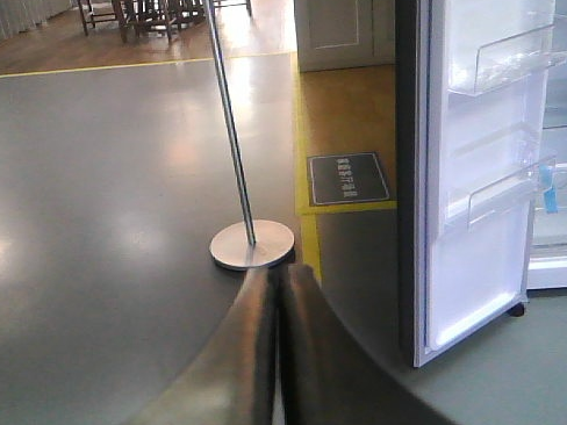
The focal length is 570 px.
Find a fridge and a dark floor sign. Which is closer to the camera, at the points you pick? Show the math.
Fridge: pixel (529, 6), depth ≈ 108.3 cm
Dark floor sign: pixel (343, 178), depth ≈ 223.7 cm
Depths: 108.3 < 223.7
Closer: fridge
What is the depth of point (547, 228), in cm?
146.8
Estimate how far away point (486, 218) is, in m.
1.173
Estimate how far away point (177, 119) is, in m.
3.134
